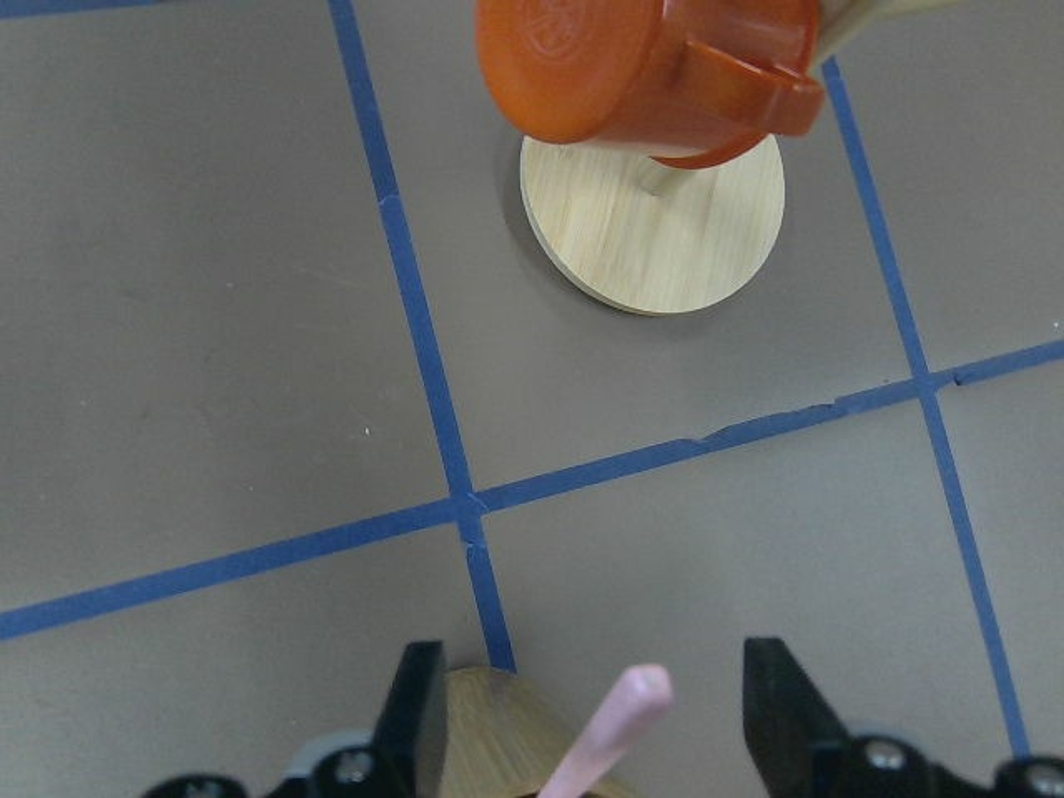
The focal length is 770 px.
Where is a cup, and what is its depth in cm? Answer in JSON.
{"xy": [677, 82], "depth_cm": 19.0}
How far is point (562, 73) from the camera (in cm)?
19.8
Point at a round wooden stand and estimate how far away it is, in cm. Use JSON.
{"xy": [659, 240], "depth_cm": 34.8}
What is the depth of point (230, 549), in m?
0.30
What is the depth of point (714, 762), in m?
0.34
